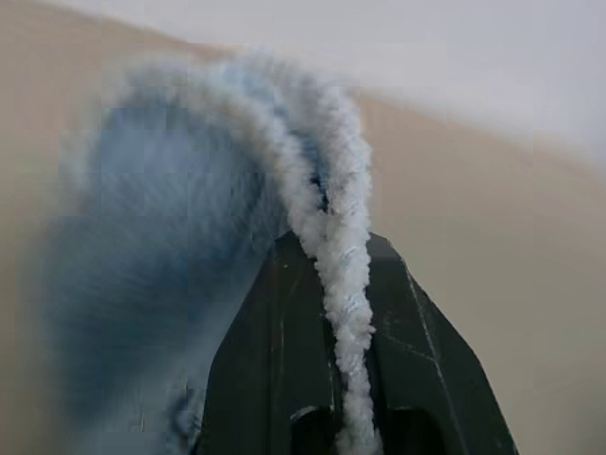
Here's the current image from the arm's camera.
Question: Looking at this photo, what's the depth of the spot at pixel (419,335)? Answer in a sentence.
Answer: From where the picture was taken, the spot at pixel (419,335) is about 0.066 m away.

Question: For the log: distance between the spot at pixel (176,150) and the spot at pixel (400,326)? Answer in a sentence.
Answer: The spot at pixel (400,326) lies at a distance from the spot at pixel (176,150) of about 0.060 m.

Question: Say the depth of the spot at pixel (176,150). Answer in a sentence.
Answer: From the viewpoint of this photo, the spot at pixel (176,150) is 0.105 m away.

